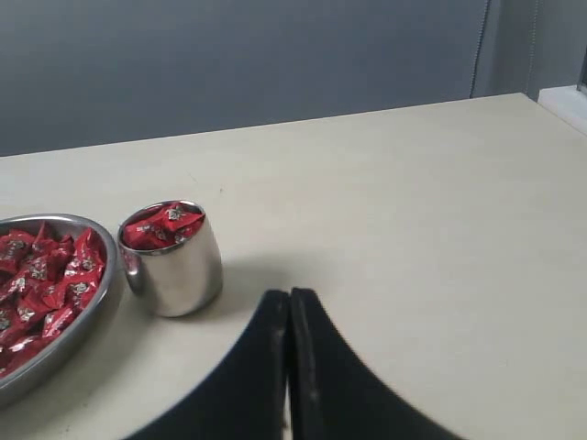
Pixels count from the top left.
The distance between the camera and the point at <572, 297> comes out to 13.6 inches.
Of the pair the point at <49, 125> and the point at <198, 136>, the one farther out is the point at <49, 125>.
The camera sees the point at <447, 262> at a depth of 15.4 inches.
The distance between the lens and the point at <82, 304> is 14.1 inches.
